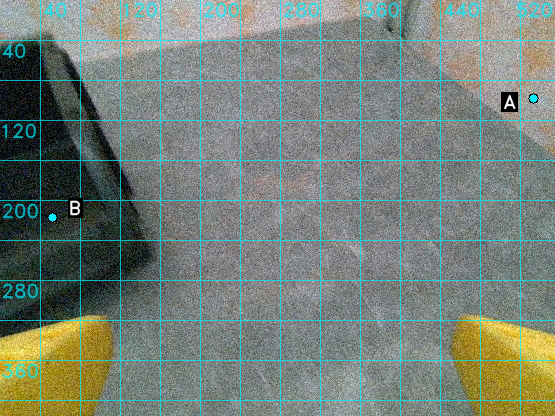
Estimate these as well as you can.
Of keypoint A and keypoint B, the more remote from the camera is keypoint A.
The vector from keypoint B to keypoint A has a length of 40.6 cm.
